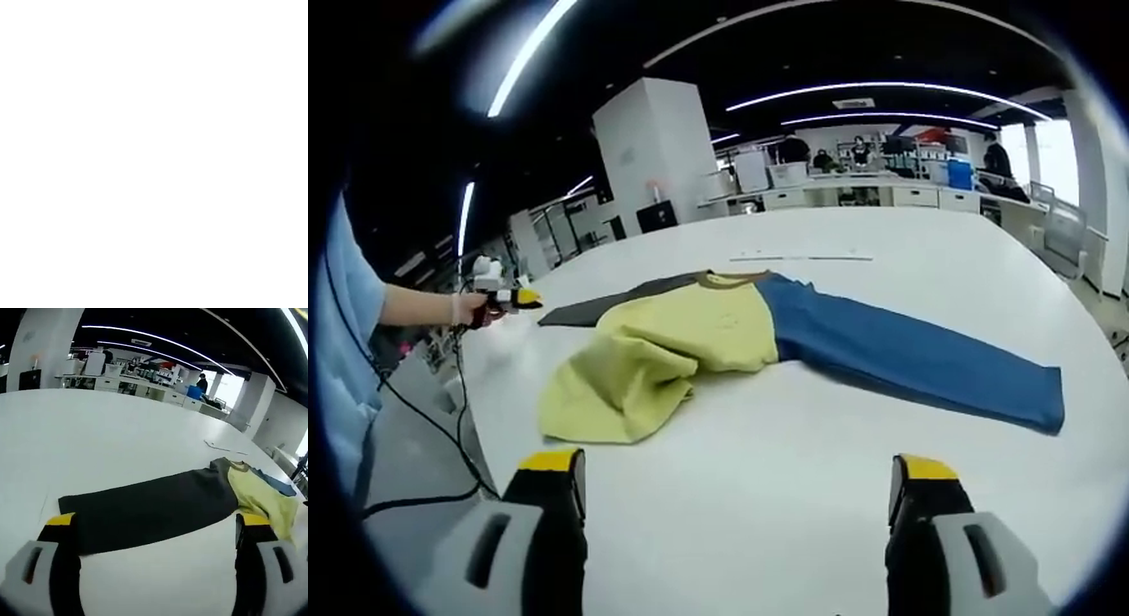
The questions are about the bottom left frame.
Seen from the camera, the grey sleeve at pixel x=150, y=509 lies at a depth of 20cm.
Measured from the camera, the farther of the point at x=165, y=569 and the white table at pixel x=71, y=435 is the white table at pixel x=71, y=435.
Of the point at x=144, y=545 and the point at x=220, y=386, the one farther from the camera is the point at x=220, y=386.
